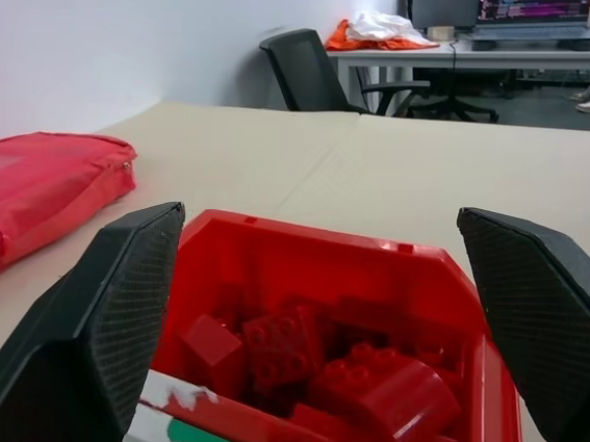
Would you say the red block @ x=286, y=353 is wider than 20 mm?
Yep

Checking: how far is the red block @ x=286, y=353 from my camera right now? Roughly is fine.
About 20 cm.

